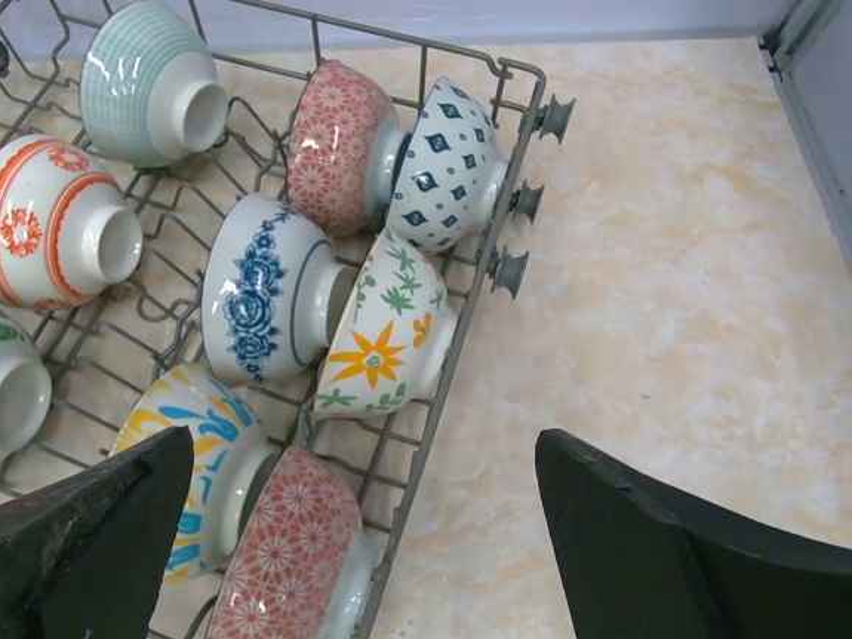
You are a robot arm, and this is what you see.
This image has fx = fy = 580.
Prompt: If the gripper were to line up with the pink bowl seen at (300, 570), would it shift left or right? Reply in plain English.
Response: With respect to the fingers, the pink bowl seen at (300, 570) is located on the left.

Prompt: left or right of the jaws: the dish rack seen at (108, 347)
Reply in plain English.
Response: To bring the tool in line with the dish rack, nudge it left.

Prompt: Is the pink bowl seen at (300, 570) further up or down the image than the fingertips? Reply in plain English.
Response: The pink bowl seen at (300, 570) is further down in the image.

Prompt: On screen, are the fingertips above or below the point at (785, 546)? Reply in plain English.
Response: In the image, the fingertips are above the point at (785, 546).

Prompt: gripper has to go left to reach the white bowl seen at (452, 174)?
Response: nope

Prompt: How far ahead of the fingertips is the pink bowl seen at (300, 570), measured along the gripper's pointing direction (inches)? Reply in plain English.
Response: Along the gripper's pointing direction, the pink bowl seen at (300, 570) lies ahead of the fingertips by 0.3 inches.

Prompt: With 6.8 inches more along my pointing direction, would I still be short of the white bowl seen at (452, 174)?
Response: yep

